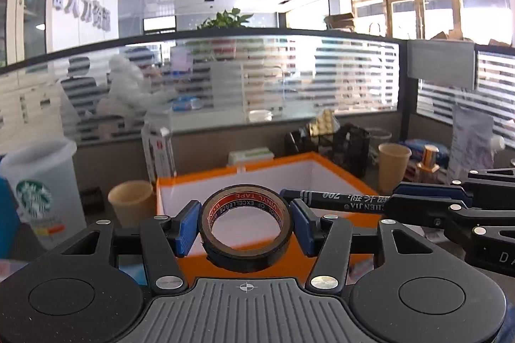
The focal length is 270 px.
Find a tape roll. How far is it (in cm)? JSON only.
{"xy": [226, 257], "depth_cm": 11.6}
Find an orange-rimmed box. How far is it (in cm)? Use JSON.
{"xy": [277, 172], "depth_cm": 46.9}
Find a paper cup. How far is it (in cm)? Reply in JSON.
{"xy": [393, 156], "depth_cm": 48.6}
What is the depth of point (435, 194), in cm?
14.0
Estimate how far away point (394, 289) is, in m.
0.05
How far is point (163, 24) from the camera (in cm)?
462.0
